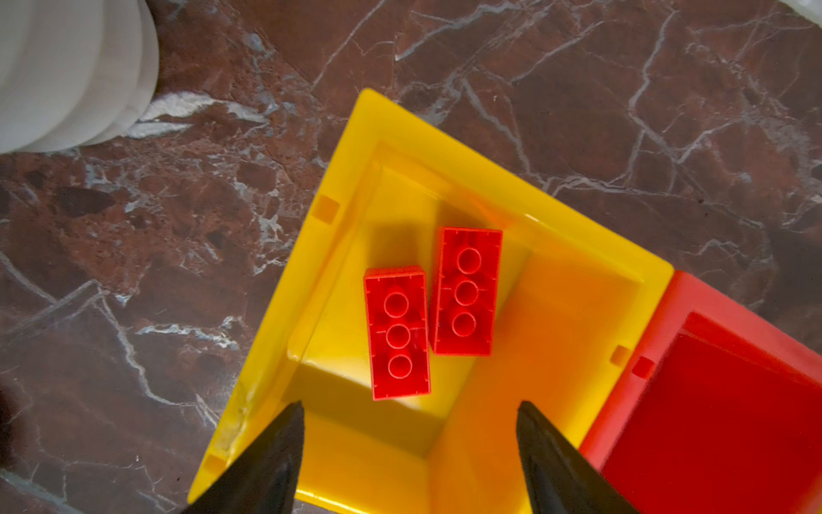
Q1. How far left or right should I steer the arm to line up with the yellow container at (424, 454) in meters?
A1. right 0.011 m

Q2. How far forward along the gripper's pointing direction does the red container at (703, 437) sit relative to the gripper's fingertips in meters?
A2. 0.040 m

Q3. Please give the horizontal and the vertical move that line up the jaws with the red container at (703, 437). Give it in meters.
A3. right 0.170 m, down 0.073 m

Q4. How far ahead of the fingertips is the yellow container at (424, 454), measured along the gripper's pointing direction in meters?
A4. 0.051 m

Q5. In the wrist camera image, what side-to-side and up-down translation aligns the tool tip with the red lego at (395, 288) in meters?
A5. left 0.006 m, up 0.007 m

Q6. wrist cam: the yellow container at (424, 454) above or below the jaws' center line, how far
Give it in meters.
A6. down 0.103 m

